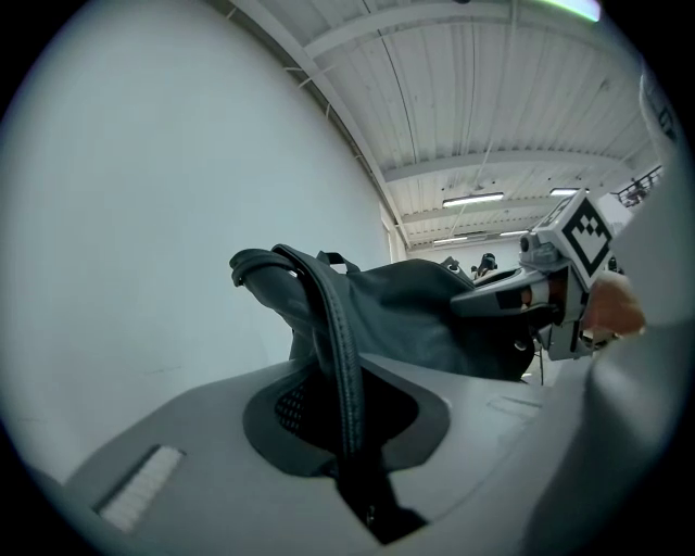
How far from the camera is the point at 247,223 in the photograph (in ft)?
1.635

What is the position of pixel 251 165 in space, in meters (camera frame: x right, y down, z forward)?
(-0.370, -0.431, 0.513)

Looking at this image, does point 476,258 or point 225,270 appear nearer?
point 225,270

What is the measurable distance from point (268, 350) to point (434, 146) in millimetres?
2711

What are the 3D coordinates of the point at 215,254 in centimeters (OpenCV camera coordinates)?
(-37.5, -6.1, 39.5)

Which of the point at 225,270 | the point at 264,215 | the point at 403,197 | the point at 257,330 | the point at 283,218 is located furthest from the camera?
the point at 403,197

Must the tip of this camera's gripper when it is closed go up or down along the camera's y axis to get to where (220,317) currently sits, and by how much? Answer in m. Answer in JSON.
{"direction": "down", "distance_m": 0.064}

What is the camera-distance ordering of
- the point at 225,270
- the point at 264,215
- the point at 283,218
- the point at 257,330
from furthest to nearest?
the point at 283,218
the point at 264,215
the point at 257,330
the point at 225,270

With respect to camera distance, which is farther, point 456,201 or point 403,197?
point 403,197

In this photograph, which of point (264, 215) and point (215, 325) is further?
point (264, 215)

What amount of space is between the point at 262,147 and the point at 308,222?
42.2 cm

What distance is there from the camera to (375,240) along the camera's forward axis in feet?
6.584

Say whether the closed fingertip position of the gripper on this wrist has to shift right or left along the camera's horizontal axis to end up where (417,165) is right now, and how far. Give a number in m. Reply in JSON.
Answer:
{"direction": "right", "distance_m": 1.037}

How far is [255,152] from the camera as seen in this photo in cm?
52.8

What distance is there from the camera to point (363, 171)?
2.007 metres

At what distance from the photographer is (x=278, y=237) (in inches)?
24.66

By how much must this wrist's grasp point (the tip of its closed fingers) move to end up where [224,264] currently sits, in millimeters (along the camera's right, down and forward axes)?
(-369, -88, 308)

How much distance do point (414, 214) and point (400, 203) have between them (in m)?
0.722

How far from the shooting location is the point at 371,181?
237.2 cm

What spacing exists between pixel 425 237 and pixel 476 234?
1801 millimetres

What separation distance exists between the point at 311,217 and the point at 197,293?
2.151 ft

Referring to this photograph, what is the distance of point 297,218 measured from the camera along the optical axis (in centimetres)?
74.0

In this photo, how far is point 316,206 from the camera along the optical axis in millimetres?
908

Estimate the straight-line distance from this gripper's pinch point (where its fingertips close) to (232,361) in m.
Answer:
0.483

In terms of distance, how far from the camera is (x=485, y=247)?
4.703 metres

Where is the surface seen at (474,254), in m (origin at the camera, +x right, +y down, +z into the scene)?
(4.489, -0.754, 4.899)

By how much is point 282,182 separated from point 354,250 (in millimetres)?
803
